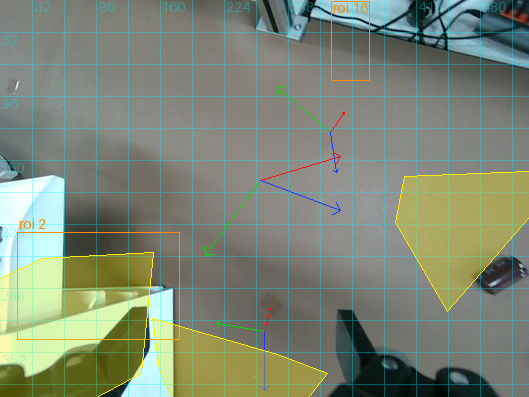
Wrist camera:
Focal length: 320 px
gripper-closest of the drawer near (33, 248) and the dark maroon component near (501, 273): the drawer
